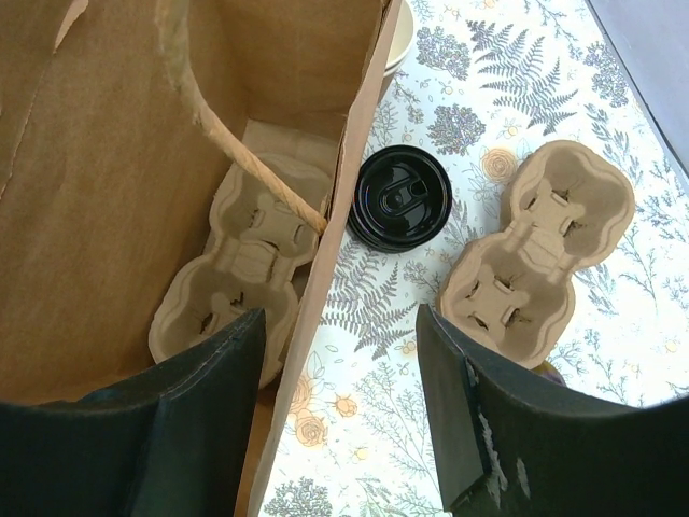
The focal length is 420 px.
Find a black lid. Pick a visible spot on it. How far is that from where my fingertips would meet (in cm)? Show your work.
Where the fingertips would meet: pixel (340, 317), depth ≈ 14.9 cm
Black lid: pixel (403, 194), depth ≈ 39.0 cm
Forward = object depth - fingertip depth = 39.0 - 14.9 = 24.1 cm
Right of the fingertips ≈ 5.5 cm
Down from the fingertips ≈ -8.2 cm
Straight-line distance = √(forward² + right² + down²) = √(24.1² + 5.5² + (-8.2)²) = 26.0 cm
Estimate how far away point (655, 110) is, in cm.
46.8
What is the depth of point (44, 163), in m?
0.166
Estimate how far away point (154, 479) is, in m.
0.064
